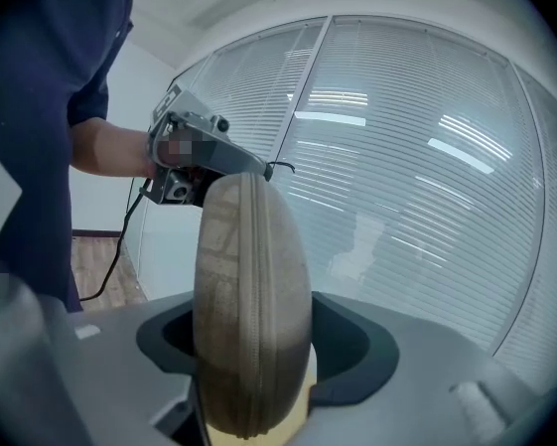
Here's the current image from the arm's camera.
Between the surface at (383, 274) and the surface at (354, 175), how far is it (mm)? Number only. 307
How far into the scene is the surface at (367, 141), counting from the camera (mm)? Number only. 413
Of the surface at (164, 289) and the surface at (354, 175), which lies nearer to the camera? surface at (354, 175)
